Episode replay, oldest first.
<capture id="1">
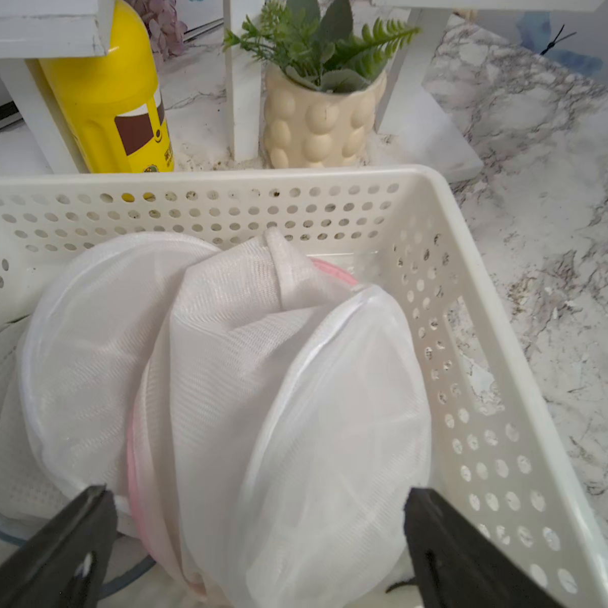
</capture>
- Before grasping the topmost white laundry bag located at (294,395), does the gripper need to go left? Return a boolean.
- false
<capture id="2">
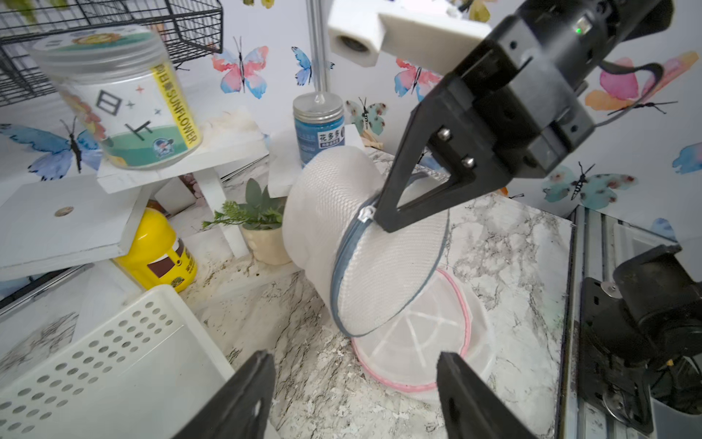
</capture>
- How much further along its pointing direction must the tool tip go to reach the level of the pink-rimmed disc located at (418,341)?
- 14.7 centimeters
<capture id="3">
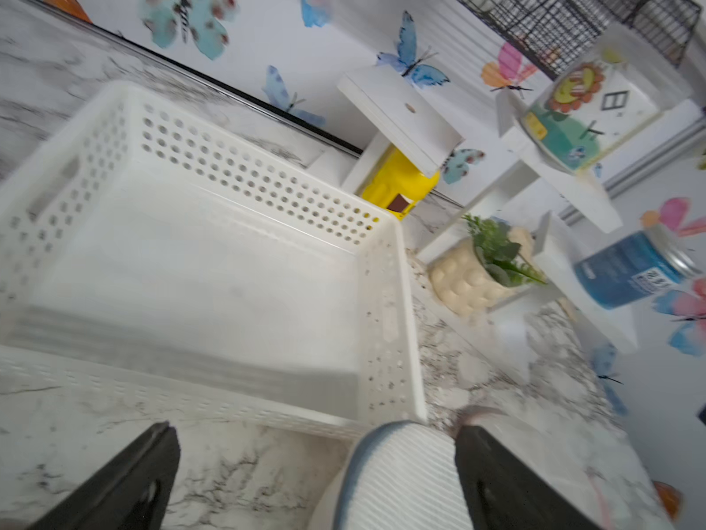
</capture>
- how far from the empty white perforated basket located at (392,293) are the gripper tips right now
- 26.3 centimeters
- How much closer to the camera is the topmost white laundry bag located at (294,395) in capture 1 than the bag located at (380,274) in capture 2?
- 4.9 centimeters
